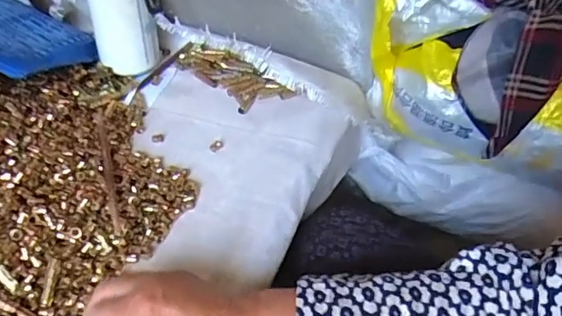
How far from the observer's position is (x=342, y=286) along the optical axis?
0.354 m

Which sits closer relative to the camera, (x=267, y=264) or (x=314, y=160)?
(x=267, y=264)

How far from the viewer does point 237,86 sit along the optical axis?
0.609 m

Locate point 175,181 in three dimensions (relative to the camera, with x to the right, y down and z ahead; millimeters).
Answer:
(-106, 24, 505)

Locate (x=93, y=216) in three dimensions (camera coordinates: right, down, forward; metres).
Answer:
(-0.171, 0.053, 0.458)

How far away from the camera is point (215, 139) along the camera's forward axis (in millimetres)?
553

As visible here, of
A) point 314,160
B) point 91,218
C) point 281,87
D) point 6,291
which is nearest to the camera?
point 6,291

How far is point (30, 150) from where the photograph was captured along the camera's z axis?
0.473 m

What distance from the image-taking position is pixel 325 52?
0.616m

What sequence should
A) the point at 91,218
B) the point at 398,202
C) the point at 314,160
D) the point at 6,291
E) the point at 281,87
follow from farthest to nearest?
1. the point at 398,202
2. the point at 281,87
3. the point at 314,160
4. the point at 91,218
5. the point at 6,291

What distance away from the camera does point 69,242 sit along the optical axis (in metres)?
0.439

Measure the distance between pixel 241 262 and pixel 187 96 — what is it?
0.811ft

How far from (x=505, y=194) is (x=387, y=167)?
146 millimetres

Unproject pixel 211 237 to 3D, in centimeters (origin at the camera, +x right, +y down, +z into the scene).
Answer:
(-6.4, 7.3, 46.2)

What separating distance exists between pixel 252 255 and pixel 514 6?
380mm

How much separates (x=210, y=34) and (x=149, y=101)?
10.9 centimetres

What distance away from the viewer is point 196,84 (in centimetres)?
62.2

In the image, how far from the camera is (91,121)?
55.3 centimetres

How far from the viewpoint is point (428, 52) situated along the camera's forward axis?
0.566m

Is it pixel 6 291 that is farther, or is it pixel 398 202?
pixel 398 202

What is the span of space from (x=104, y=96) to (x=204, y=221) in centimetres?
21.5

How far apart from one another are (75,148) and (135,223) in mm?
112

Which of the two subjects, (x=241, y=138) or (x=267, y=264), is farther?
(x=241, y=138)
